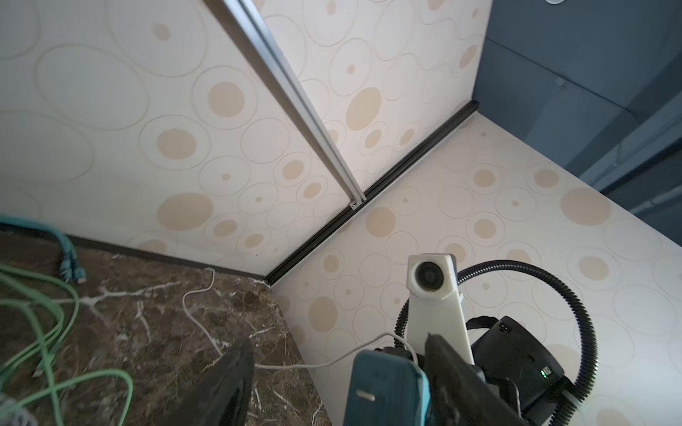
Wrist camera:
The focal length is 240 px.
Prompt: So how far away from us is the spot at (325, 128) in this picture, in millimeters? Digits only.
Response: 523

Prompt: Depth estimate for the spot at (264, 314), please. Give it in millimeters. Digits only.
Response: 680

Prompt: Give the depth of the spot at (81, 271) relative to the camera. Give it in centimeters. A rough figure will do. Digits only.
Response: 35

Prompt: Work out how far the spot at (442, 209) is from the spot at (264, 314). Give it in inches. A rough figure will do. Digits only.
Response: 25

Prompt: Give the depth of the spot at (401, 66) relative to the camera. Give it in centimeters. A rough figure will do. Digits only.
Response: 56

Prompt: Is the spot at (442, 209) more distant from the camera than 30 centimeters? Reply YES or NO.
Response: YES

